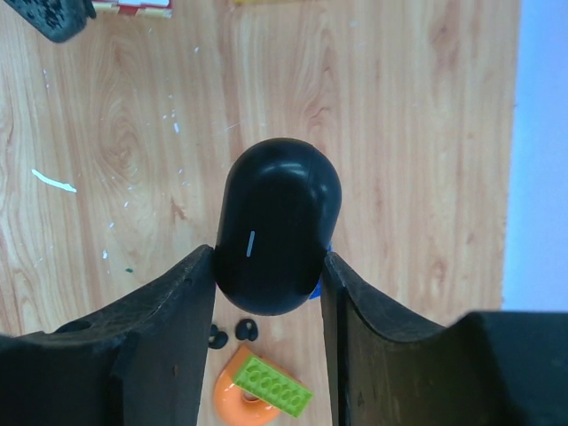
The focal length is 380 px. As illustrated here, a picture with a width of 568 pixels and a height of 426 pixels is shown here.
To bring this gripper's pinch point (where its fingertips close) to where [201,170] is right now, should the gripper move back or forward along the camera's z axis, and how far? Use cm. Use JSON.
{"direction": "forward", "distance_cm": 20.1}

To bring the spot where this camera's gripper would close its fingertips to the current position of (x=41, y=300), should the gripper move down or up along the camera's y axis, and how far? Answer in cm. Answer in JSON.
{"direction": "down", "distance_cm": 5.4}

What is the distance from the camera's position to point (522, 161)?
0.574m

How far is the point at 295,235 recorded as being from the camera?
123mm

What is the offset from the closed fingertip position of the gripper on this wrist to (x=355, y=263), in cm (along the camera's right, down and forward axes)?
(9.2, 4.3, 30.9)

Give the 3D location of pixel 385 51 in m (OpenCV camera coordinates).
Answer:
(0.115, -0.182, 0.428)

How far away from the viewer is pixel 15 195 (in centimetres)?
28.6

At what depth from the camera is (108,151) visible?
311 mm

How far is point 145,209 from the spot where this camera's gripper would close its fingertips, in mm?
217

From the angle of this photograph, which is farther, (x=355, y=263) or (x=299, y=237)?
(x=355, y=263)

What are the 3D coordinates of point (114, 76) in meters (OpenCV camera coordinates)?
(-0.136, -0.110, 0.304)

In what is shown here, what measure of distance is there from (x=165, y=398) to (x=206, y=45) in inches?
12.38

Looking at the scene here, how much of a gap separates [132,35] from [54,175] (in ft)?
0.419

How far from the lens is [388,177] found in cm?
46.1

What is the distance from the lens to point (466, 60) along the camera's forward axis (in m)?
0.492

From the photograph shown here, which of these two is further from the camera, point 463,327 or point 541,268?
point 541,268

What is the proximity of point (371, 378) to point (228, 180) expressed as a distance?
0.077 m

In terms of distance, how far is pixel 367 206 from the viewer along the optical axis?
0.454 metres

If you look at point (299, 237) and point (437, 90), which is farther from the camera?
point (437, 90)

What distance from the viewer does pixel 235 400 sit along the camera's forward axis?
392 mm

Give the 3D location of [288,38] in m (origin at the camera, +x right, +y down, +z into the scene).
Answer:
(0.005, -0.170, 0.370)

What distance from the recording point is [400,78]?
0.445m

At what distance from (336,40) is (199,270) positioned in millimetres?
348

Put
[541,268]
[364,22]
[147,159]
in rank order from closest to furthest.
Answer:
[147,159] < [364,22] < [541,268]

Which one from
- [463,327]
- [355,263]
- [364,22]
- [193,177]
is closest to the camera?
[463,327]

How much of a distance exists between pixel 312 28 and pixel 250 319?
0.999 ft

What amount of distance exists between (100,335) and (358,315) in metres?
0.051
